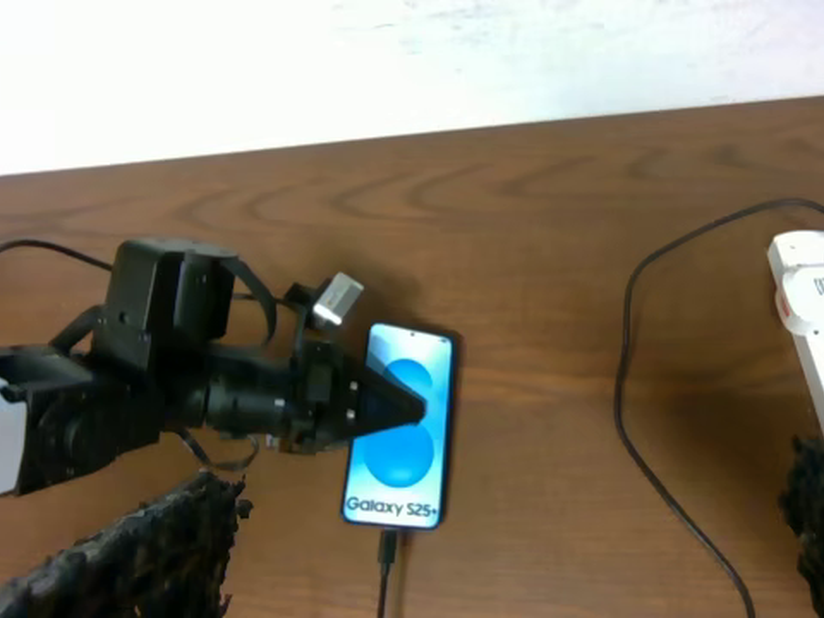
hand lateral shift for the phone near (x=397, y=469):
Left by 7.3 cm
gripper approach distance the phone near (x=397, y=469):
26.7 cm
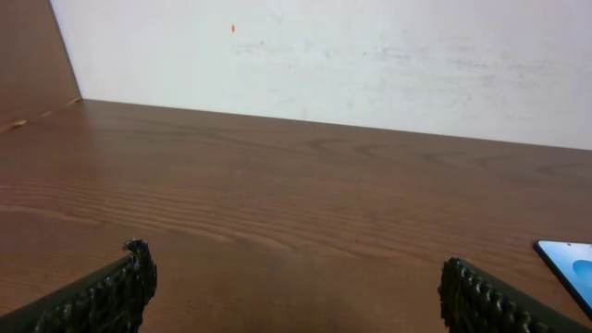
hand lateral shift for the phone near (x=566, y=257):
Right by 29.1 cm
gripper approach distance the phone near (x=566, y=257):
17.7 cm
